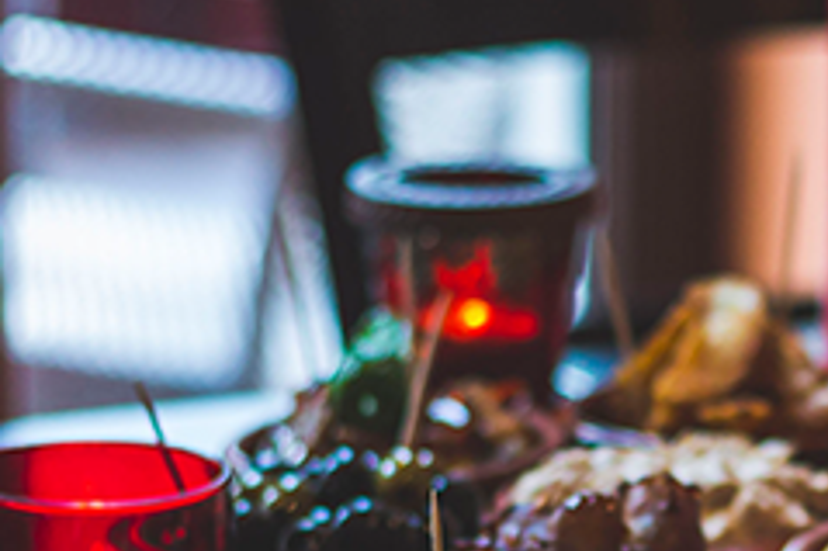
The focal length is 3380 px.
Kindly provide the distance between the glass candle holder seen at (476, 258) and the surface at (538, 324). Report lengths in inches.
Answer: 1.7 in
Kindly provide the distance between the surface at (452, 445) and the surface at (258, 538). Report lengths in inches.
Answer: 6.0 in
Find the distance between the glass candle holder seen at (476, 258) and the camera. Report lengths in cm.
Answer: 133.8 cm
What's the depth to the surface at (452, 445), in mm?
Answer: 1243 mm
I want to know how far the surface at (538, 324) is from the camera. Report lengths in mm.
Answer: 1366 mm
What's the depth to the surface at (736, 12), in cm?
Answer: 170.3 cm
